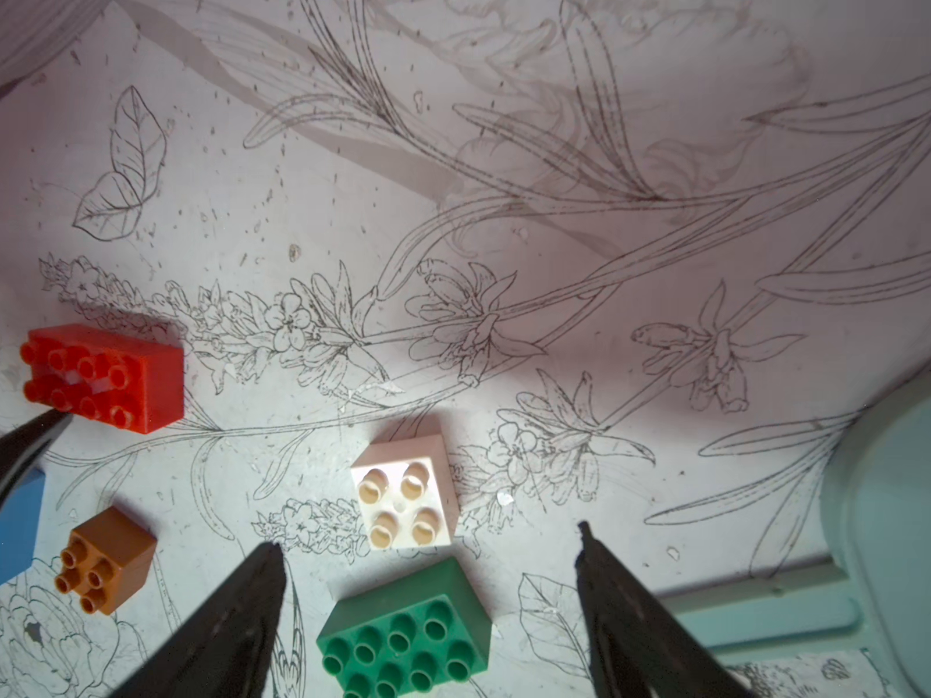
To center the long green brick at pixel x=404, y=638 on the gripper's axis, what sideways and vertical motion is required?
left: 1 centimeter, down: 7 centimeters
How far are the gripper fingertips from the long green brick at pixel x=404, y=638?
roughly 7 centimeters
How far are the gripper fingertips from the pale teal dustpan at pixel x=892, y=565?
roughly 14 centimeters
